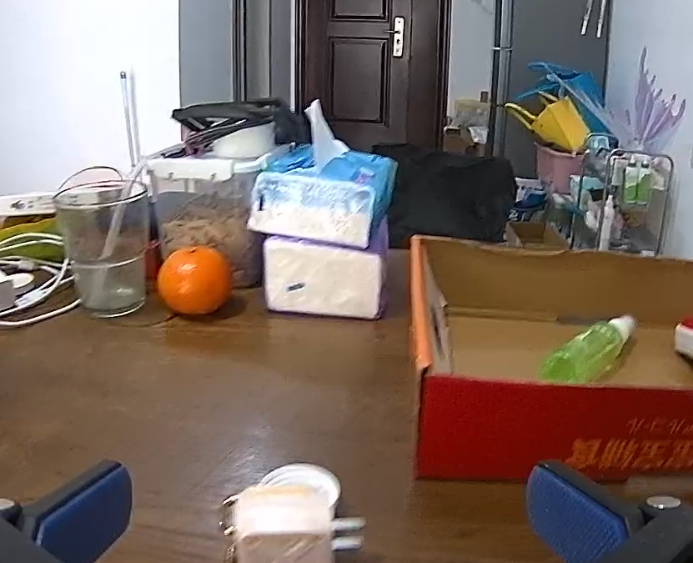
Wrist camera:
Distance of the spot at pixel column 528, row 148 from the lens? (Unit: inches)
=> 117.3 inches.
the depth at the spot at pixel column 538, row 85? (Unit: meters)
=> 2.799 meters.
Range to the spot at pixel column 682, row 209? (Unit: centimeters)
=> 188.5 centimeters.
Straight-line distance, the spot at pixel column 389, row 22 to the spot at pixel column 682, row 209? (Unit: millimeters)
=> 3237 millimeters.
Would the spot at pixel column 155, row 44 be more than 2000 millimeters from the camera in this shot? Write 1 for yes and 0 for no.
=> 1
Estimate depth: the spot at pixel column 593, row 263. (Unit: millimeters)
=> 520 millimeters.
